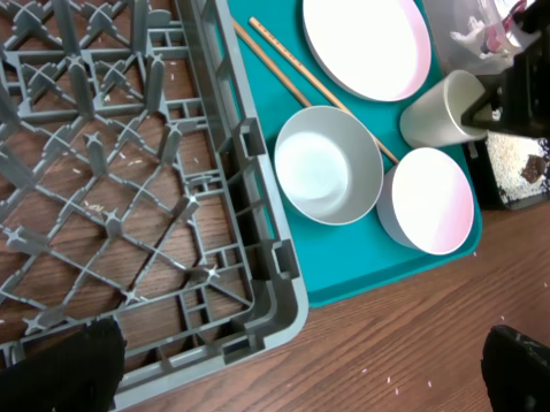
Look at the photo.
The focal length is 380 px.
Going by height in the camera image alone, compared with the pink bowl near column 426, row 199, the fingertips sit lower.
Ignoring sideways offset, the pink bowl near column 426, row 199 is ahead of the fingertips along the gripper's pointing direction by 34.7 cm.
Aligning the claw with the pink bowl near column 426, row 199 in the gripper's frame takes 15.1 cm to the right and 12.0 cm down.
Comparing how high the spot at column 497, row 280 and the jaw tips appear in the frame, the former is higher.
